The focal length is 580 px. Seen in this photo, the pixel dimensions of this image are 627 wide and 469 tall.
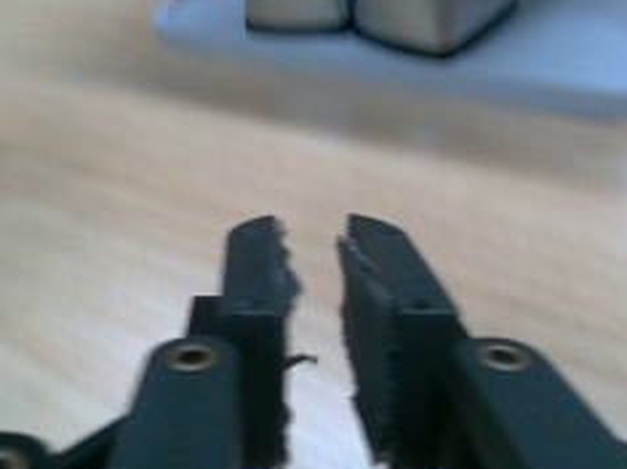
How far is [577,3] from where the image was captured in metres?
0.246

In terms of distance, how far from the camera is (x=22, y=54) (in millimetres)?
318

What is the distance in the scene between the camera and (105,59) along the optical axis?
0.297 meters

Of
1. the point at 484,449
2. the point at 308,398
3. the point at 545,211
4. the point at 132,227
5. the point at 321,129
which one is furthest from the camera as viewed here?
the point at 321,129

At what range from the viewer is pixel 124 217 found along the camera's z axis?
21.5 cm

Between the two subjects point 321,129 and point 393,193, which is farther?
point 321,129

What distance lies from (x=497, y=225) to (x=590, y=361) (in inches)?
1.97

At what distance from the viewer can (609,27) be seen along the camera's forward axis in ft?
0.757

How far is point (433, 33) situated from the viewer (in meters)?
0.222

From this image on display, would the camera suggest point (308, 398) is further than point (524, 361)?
Yes

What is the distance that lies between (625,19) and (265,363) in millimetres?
224

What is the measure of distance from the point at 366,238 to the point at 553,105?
0.486ft

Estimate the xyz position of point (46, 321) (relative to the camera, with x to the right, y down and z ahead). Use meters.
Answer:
(-0.089, 0.029, 0.187)

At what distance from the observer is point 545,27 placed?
0.779 ft

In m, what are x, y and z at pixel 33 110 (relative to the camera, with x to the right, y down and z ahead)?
(-0.139, -0.062, 0.276)

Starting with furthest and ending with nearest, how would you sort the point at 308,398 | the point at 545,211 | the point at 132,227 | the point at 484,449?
the point at 132,227 > the point at 545,211 > the point at 308,398 > the point at 484,449

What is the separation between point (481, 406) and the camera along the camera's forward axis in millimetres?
64

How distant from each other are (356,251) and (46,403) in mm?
121

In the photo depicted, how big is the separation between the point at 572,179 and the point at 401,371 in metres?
0.142

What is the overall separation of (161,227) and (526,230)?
12.3cm

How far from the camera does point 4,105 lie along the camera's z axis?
284 millimetres

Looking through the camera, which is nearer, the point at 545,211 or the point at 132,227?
the point at 545,211

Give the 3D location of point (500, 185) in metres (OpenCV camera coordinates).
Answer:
(0.061, -0.016, 0.198)
